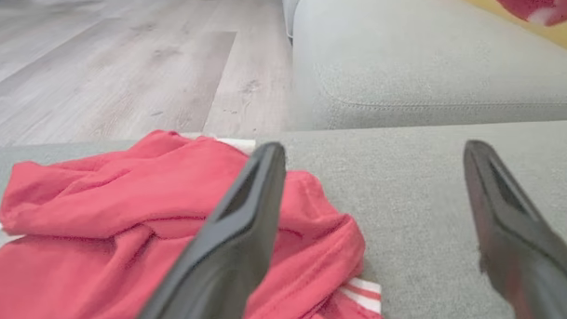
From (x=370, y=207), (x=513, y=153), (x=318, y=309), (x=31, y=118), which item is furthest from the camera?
(x=31, y=118)

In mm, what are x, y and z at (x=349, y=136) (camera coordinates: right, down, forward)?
(61, -21, 417)

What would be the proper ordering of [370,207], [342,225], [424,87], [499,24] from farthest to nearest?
[499,24] → [424,87] → [370,207] → [342,225]

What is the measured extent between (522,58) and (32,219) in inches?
28.69

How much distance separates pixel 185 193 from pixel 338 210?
113mm

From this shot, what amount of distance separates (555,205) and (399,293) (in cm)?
14.8

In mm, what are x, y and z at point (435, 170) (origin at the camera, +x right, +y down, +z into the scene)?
(121, 10, 352)

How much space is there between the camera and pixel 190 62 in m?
1.861

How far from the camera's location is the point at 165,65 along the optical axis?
6.034 feet

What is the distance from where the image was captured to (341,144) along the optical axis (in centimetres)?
40.3

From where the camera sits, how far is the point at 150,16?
2641 mm

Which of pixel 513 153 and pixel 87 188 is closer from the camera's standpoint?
pixel 87 188

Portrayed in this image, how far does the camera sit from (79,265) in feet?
0.786

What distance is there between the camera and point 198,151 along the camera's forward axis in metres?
0.269

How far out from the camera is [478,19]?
3.279ft

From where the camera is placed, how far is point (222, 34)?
2.276 metres

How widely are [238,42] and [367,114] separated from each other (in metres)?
1.639

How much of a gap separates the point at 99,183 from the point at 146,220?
49 mm

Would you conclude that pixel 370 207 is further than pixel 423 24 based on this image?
No

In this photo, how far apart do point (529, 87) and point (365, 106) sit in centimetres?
25.7

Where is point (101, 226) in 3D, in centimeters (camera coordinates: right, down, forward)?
(-8.5, 3.2, 24.2)

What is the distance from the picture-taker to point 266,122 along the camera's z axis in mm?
1346

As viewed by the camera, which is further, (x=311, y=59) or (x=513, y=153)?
(x=311, y=59)
